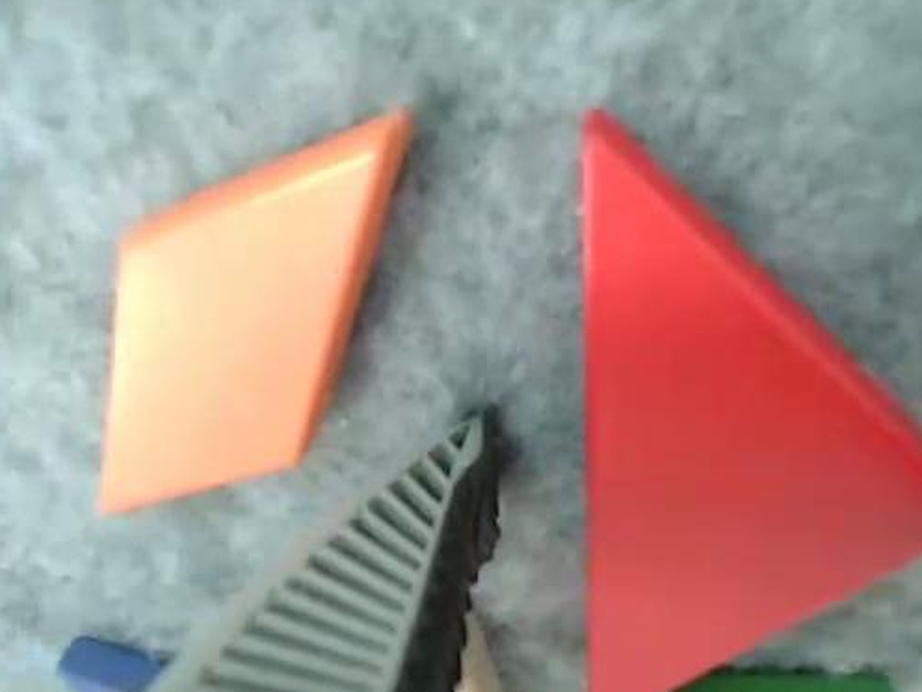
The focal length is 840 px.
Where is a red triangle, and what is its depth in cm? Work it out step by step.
Pixel: (707, 426)
Edges: (586, 418), (910, 414)
Apparent size = sqrt((910 - 586)^2 + (418 - 414)^2) = 324 px
Real size ≈ 3.7 cm
Distance = focal length * real size / apparent size = 840 * 3.7 / 324 = 9.6 cm
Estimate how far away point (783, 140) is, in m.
0.09
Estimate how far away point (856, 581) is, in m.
0.11
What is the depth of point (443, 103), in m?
0.09
